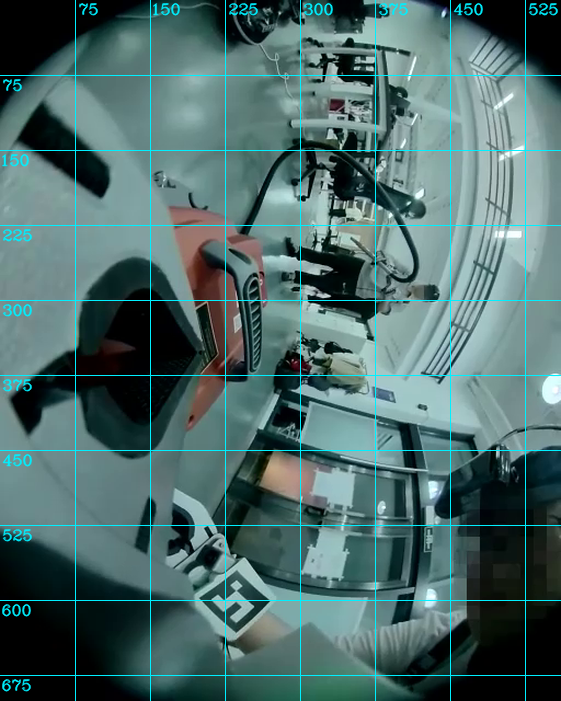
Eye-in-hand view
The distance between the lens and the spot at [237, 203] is 0.66 metres.
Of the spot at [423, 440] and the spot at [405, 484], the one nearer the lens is the spot at [405, 484].
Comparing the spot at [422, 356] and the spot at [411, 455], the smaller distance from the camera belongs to the spot at [411, 455].
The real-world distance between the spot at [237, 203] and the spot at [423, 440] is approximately 4.23 metres.
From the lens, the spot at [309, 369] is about 2.80 metres away.
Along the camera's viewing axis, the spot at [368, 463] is 1.96 metres out.
